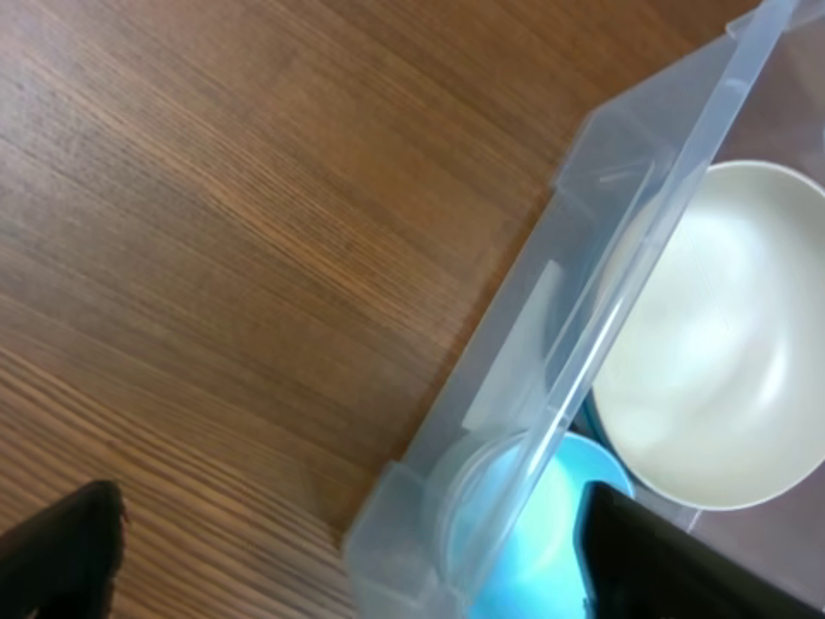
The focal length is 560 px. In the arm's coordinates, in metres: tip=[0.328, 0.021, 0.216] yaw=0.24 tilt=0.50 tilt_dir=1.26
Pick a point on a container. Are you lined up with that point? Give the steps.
Container: pixel (782, 95)
Where the gripper would land: (238, 354)
Error right in the image ~ 0.274 m
Error up in the image ~ 0.143 m
Image right, in the arm's axes = (cos(yaw), sin(yaw)) = (cos(0.24), sin(0.24)) = (0.971, 0.238)
Image up, in the arm's axes = (-sin(yaw), cos(yaw)) = (-0.238, 0.971)
Move = error right * image right + error up * image up = 0.274 * (0.971, 0.238) + 0.143 * (-0.238, 0.971) = (0.232, 0.204) m
New position = tip + move = (0.328, 0.021) + (0.232, 0.204) = (0.560, 0.225) m
Distance to move = sqrt(0.232**2 + 0.204**2) = 0.309 m
Lined up (within 0.02 m)? 0.309 >= 0.02, so no
